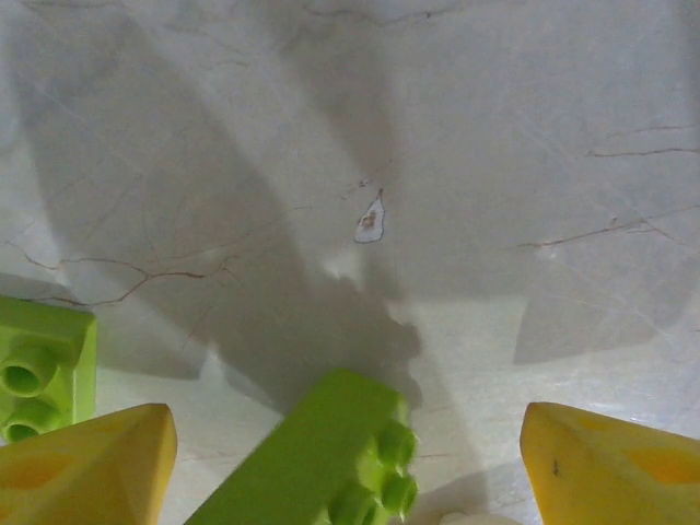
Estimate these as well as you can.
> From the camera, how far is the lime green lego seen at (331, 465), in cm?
8.2 cm.
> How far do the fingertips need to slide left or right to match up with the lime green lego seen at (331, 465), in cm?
0.3 cm left.
